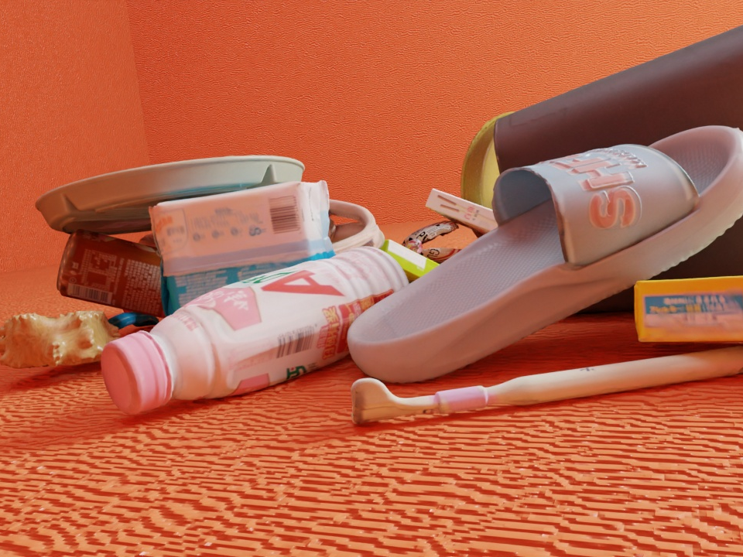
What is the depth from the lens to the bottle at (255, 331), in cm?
42.8
